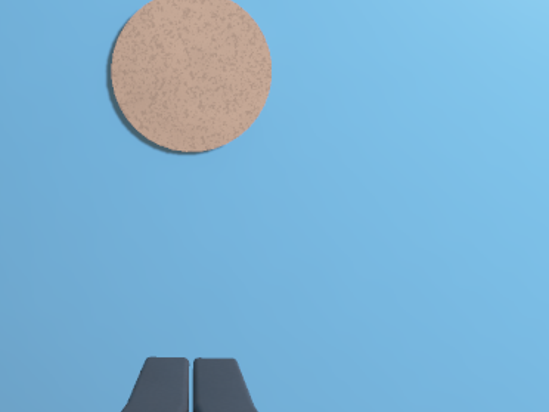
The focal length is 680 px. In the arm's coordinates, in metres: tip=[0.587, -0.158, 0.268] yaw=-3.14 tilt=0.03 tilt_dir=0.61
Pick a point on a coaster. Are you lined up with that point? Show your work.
Coaster: at (191, 70)
Spot straight below the gripper: (204, 176)
Gap right in the image ≈ -0.009 m
Gap up in the image ≈ 0.067 m
Image right, in the arm's axes = (cos(yaw), sin(yaw)) = (cos(-3.14), sin(-3.14)) = (-1.000, -0.002)
Image up, in the arm's axes = (-sin(yaw), cos(yaw)) = (0.002, -1.000)
Move = gap right * image right + gap up * image up = -0.009 * (-1.000, -0.002) + 0.067 * (0.002, -1.000) = (0.009, -0.067) m
Goal = tip + move = (0.587, -0.158) + (0.009, -0.067) = (0.596, -0.225) m
Length of the move = sqrt(0.009^2 + (-0.067)^2) = 0.068 m
Lined up (within 0.02 m)? 0.068 >= 0.02, so no
